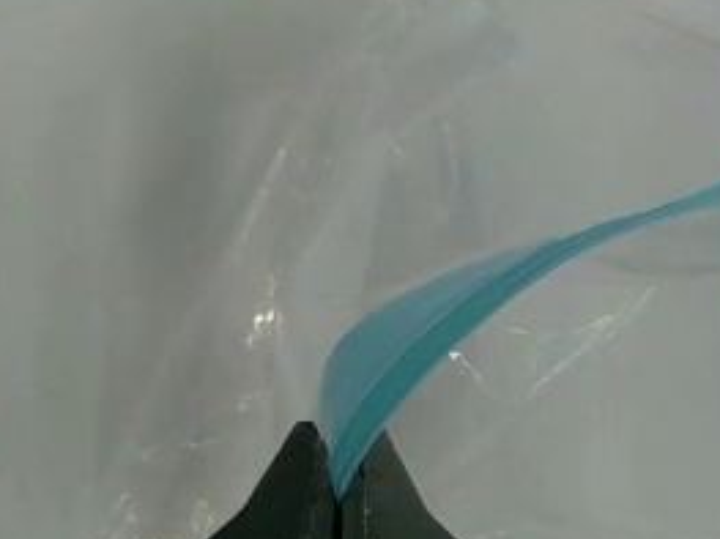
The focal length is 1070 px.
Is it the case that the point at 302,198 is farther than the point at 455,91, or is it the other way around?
the point at 455,91

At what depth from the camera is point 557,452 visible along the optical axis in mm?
306

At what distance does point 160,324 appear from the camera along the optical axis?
0.239 metres

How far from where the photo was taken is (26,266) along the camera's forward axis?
0.224m

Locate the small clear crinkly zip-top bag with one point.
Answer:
[674,395]

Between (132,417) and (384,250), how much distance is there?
3.05 inches

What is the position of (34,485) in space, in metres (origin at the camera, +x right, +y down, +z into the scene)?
(-0.069, 0.046, 0.222)

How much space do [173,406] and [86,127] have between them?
65 millimetres

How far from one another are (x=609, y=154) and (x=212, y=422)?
0.146 metres

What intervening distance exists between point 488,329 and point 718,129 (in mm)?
107

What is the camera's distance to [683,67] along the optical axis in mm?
334

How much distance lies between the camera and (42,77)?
22.8 centimetres

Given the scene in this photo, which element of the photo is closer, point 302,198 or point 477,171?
point 302,198

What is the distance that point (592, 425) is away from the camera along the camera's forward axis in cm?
31.3

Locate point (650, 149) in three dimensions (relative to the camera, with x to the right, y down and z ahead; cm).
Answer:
(8.7, -3.6, 32.5)

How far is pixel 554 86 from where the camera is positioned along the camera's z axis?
0.306 metres

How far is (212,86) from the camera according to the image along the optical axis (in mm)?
250

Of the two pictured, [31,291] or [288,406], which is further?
[288,406]
